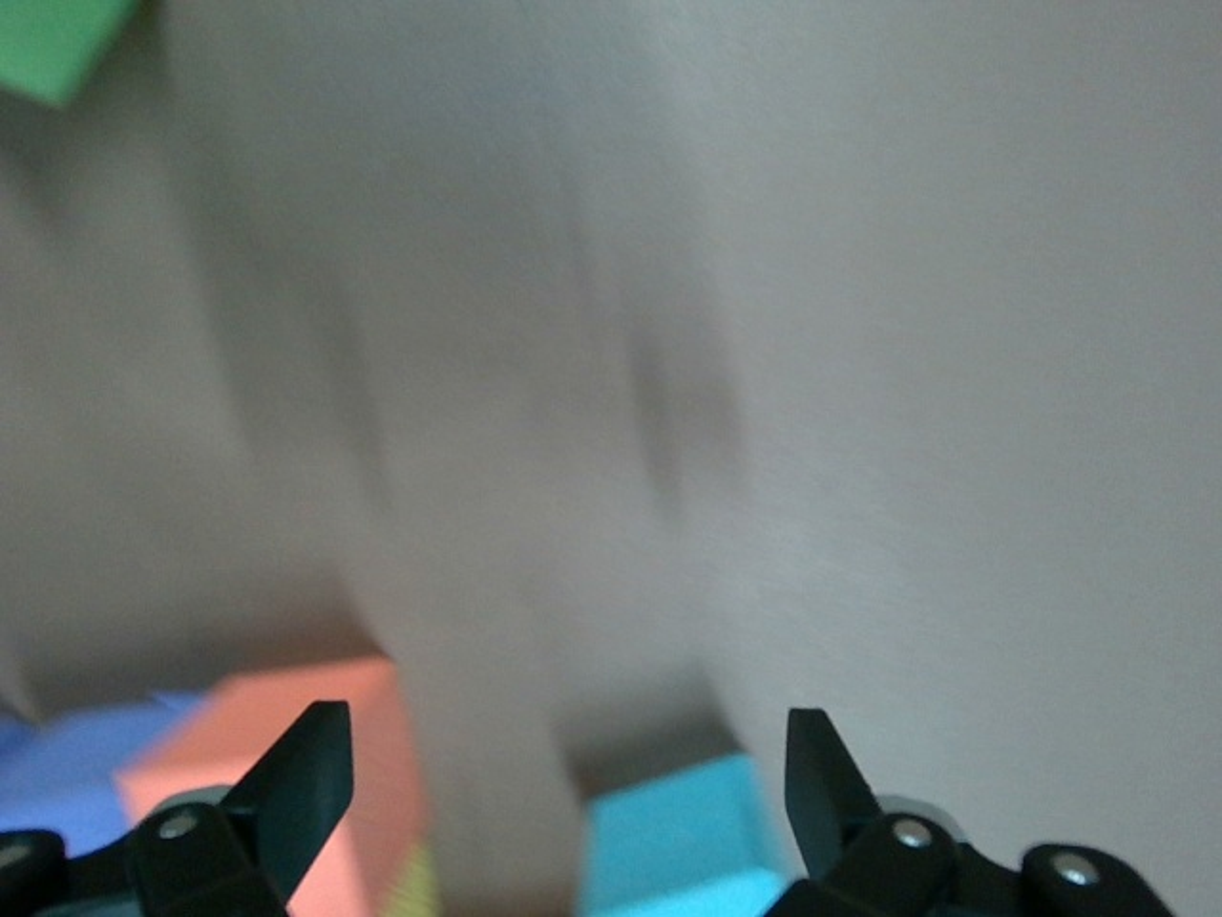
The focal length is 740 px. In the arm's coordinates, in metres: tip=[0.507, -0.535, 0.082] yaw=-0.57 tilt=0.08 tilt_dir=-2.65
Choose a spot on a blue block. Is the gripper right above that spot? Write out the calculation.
Blue block: pixel (684, 845)
Where the gripper would land: (597, 608)
Gap right in the image: about 0.027 m
Gap up in the image: about -0.059 m
Image right, in the arm's axes = (cos(yaw), sin(yaw)) = (cos(-0.57), sin(-0.57)) = (0.842, -0.540)
Image up, in the arm's axes = (-sin(yaw), cos(yaw)) = (0.540, 0.842)
Move = gap right * image right + gap up * image up = 0.027 * (0.842, -0.540) + (-0.059) * (0.540, 0.842) = (-0.009, -0.064) m
New position = tip + move = (0.507, -0.535) + (-0.009, -0.064) = (0.498, -0.599) m
Length of the move = sqrt((-0.009)^2 + (-0.064)^2) = 0.065 m
Lined up (within 0.02 m)? 0.065 >= 0.02, so no
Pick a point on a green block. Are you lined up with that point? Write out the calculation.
Green block: pixel (52, 39)
Where the gripper would land: (597, 608)
Gap right in the image: about -0.150 m
Gap up in the image: about 0.178 m
Image right, in the arm's axes = (cos(yaw), sin(yaw)) = (cos(-0.57), sin(-0.57)) = (0.842, -0.540)
Image up, in the arm's axes = (-sin(yaw), cos(yaw)) = (0.540, 0.842)
Move = gap right * image right + gap up * image up = -0.150 * (0.842, -0.540) + 0.178 * (0.540, 0.842) = (-0.030, 0.231) m
New position = tip + move = (0.507, -0.535) + (-0.030, 0.231) = (0.477, -0.304) m
Length of the move = sqrt((-0.030)^2 + 0.231^2) = 0.233 m
Lined up (within 0.02 m)? 0.233 >= 0.02, so no
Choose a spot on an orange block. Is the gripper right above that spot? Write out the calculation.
Orange block: pixel (252, 707)
Where the gripper would land: (597, 608)
Gap right in the image: about -0.112 m
Gap up in the image: about -0.027 m
Image right, in the arm's axes = (cos(yaw), sin(yaw)) = (cos(-0.57), sin(-0.57)) = (0.842, -0.540)
Image up, in the arm's axes = (-sin(yaw), cos(yaw)) = (0.540, 0.842)
Move = gap right * image right + gap up * image up = -0.112 * (0.842, -0.540) + (-0.027) * (0.540, 0.842) = (-0.109, 0.038) m
New position = tip + move = (0.507, -0.535) + (-0.109, 0.038) = (0.398, -0.497) m
Length of the move = sqrt((-0.109)^2 + 0.038^2) = 0.115 m
Lined up (within 0.02 m)? 0.115 >= 0.02, so no
